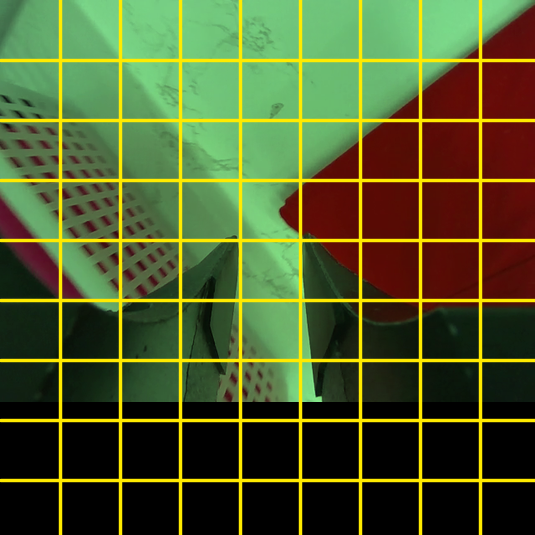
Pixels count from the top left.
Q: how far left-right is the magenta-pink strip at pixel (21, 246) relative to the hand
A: left 10.6 centimetres
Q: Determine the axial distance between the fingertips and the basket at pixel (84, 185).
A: 4.4 centimetres
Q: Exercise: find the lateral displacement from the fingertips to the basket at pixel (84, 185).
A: left 10.4 centimetres
